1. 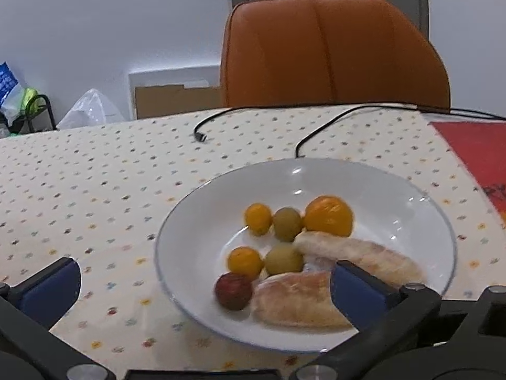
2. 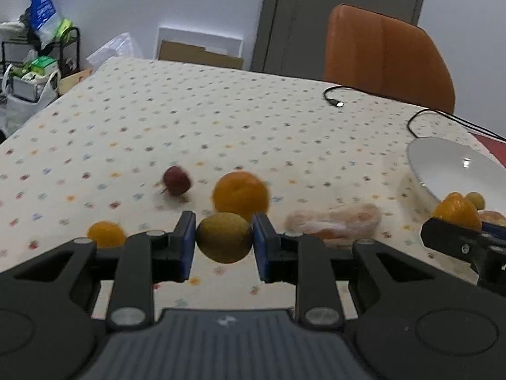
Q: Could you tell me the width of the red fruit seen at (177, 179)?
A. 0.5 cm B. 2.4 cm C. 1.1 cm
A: B. 2.4 cm
